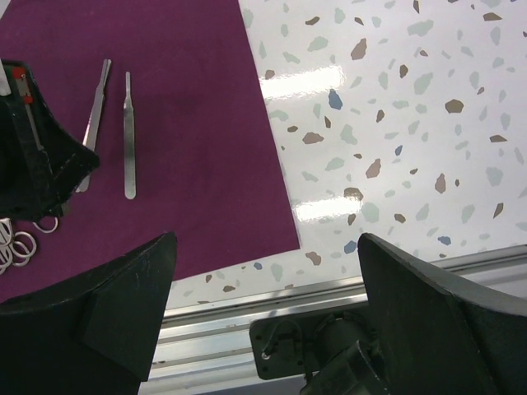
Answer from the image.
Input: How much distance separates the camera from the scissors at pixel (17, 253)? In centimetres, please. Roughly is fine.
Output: 34cm
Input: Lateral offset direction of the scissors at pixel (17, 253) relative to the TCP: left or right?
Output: left
